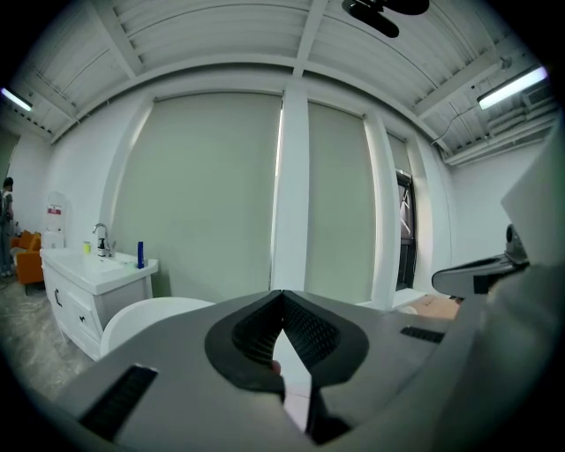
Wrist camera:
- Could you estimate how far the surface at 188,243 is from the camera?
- 89.2 centimetres.
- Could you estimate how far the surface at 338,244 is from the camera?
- 109.6 centimetres.
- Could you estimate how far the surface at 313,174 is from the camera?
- 110.3 centimetres.
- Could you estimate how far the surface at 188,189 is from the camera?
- 91.7 centimetres.
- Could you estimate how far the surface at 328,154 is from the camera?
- 114.5 centimetres.
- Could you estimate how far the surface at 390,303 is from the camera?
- 94.0 centimetres.
